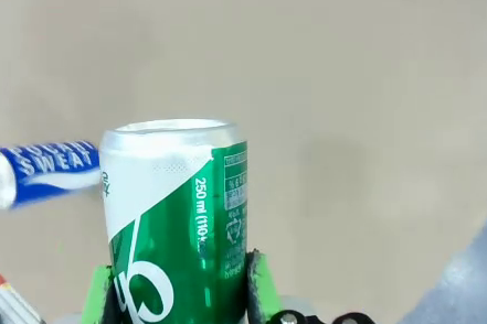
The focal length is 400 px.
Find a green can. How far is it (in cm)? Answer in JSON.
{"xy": [173, 173], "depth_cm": 12.0}
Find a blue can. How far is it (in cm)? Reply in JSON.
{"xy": [14, 176], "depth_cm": 29.3}
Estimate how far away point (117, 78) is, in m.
0.396
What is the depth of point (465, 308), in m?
1.018
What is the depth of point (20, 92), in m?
0.443
